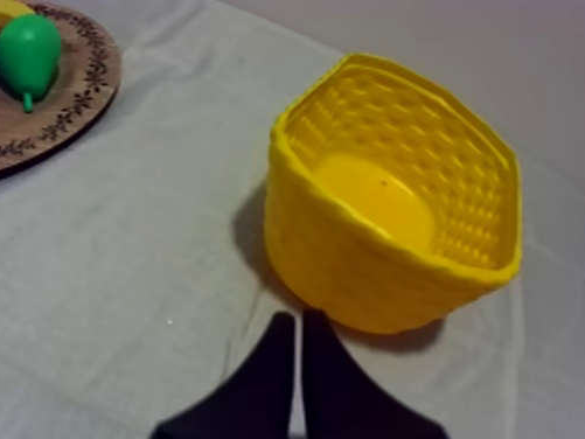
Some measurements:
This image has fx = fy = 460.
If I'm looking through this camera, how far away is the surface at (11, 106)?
roughly 0.336 m
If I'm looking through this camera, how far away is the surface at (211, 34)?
roughly 0.523 m
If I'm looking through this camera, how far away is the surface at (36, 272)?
roughly 0.259 m
